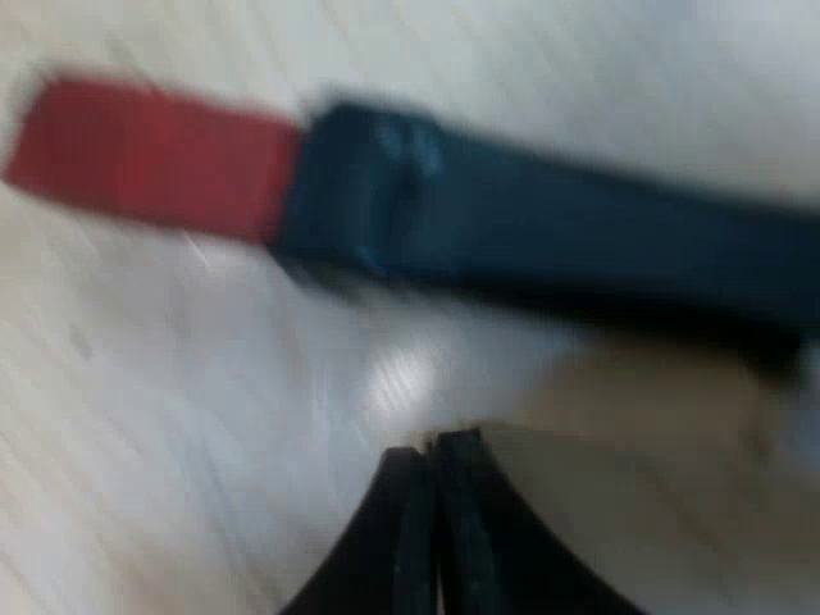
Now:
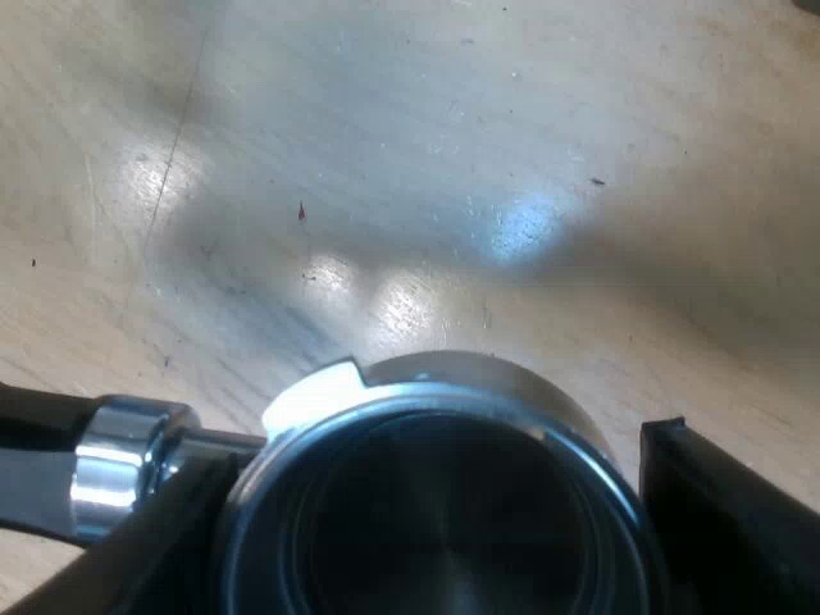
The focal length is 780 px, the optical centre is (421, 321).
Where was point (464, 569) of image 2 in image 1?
out of view
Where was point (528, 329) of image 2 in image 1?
out of view
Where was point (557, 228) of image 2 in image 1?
out of view
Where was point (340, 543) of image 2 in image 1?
out of view
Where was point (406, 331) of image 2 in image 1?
out of view
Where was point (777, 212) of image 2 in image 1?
out of view
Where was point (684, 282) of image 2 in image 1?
out of view
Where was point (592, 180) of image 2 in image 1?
out of view
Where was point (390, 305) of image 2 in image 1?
out of view
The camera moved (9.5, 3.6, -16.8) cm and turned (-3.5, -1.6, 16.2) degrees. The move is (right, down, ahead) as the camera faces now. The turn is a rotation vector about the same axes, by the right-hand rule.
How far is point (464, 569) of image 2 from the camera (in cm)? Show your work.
In image 1: out of view, so can't triangulate
Depth by eye: about 12.2 cm
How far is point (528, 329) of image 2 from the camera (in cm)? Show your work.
In image 1: out of view, so can't triangulate
Depth by eye: about 26.7 cm
